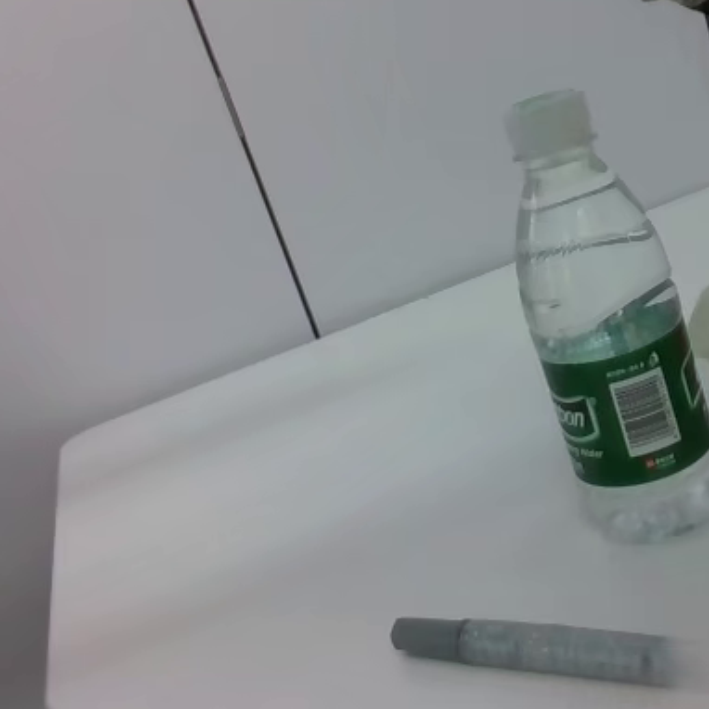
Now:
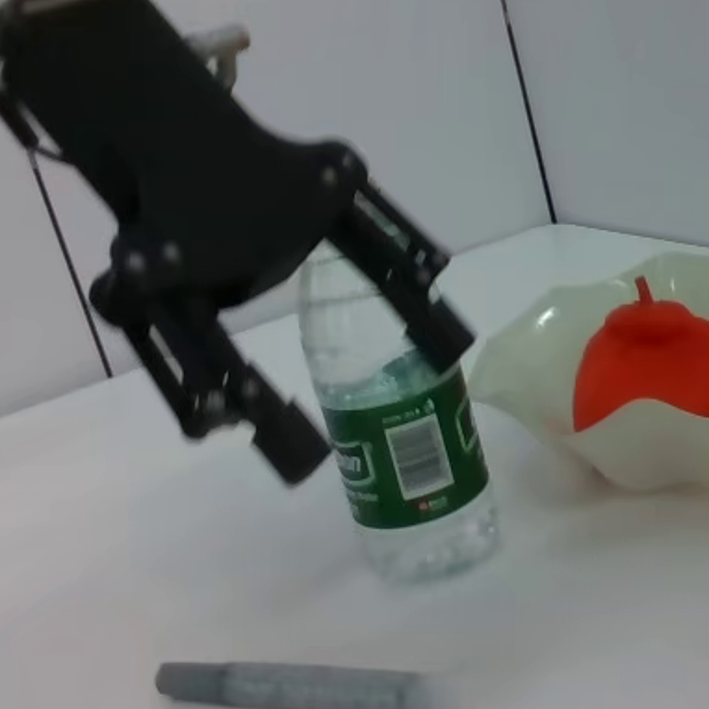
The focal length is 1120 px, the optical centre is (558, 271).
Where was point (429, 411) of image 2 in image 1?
[654, 364]
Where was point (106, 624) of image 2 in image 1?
[336, 577]
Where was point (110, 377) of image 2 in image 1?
[317, 338]
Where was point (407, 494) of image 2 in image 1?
[633, 451]
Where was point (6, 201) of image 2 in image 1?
[217, 169]
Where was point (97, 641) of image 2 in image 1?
[328, 594]
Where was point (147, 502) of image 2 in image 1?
[364, 458]
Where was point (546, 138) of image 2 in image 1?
out of view
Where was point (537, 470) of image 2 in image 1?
out of view
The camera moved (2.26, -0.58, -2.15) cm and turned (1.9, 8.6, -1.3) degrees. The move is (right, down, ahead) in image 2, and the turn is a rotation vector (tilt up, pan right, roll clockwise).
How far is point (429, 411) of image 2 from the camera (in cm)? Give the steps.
In image 1: (654, 364)
Lens distortion: small
With the camera's turn undone = (654, 364) rotated by (-1.9, -8.6, 1.3) degrees = (483, 402)
Disparity in x = 483 - 429 = 54 px
Pixels from centre = 483 - 558 = -75 px
Depth = (focal length × move right - pixels from centre × move ahead) / disparity = (1120 × 2.26 - (-75) × (-2.15)) / 54 = (2531.2 - 161.25) / 54 = 2369.95 / 54 = 43.9 cm
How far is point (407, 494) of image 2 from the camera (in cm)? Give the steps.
In image 1: (633, 451)
Lens distortion: small
With the camera's turn undone = (633, 451) rotated by (-1.9, -8.6, 1.3) degrees = (460, 489)
Disparity in x = 460 - 407 = 53 px
Pixels from centre = 460 - 558 = -98 px
Depth = (focal length × move right - pixels from centre × move ahead) / disparity = (1120 × 2.26 - (-98) × (-2.15)) / 53 = (2531.2 - 210.7) / 53 = 2320.5 / 53 = 43.8 cm
